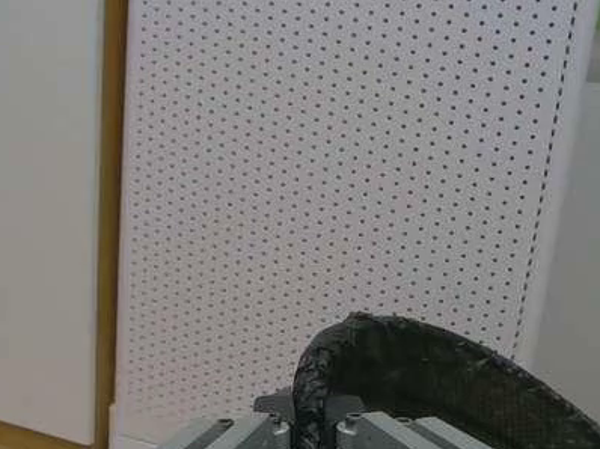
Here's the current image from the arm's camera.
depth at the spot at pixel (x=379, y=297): 71.5 centimetres
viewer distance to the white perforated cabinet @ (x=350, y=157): 70.8 centimetres
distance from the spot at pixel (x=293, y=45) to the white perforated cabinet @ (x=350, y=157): 14.7 centimetres
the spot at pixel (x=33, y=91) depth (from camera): 81.2 centimetres
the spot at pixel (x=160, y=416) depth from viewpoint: 82.9 centimetres
